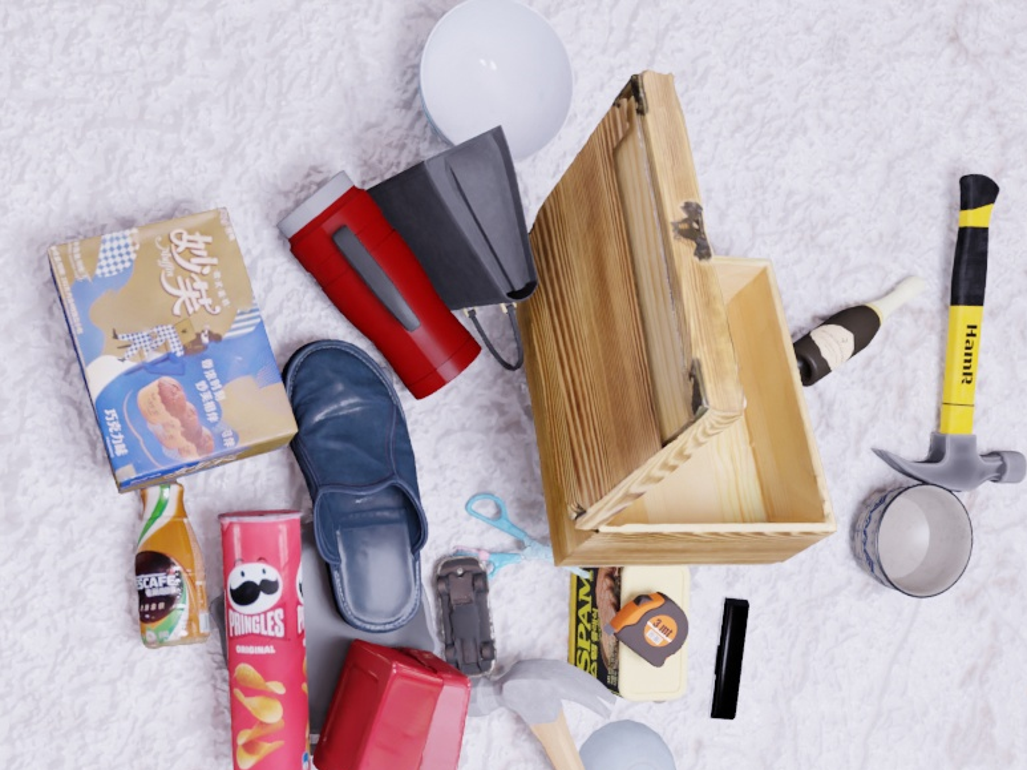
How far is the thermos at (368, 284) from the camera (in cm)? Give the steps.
Opposite edges: (309, 196), (452, 379)
True span across the view ≈ 20.3 cm
Span in the image = √((452 - 309)² + (379 - 196)²) = 232 px
Focal length ≈ 1220 px
Distance from the camera = focal length × true span / span in the image = 1220 × 20.3 / 232 = 106.8 cm
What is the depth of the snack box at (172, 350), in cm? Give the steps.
Opposite edges: (136, 227), (210, 467)
True span across the view ≈ 21.1 cm
Span in the image = √((210 - 136)² + (467 - 227)²) = 251 px
Distance from the camera = focal length × true span / span in the image = 1220 × 21.1 / 251 = 102.6 cm
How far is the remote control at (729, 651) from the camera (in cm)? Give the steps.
Opposite edges: (737, 598), (721, 719)
True span across the view ≈ 12.2 cm
Span in the image = √((737 - 721)² + (719 - 598)²) = 122 px
Distance from the camera = focal length × true span / span in the image = 1220 × 12.2 / 122 = 122.0 cm
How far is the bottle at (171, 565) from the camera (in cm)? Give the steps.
Opposite edges: (159, 484), (177, 645)
True span across the view ≈ 13.9 cm
Span in the image = √((177 - 159)² + (645 - 484)²) = 162 px
Distance from the camera = focal length × true span / span in the image = 1220 × 13.9 / 162 = 104.7 cm
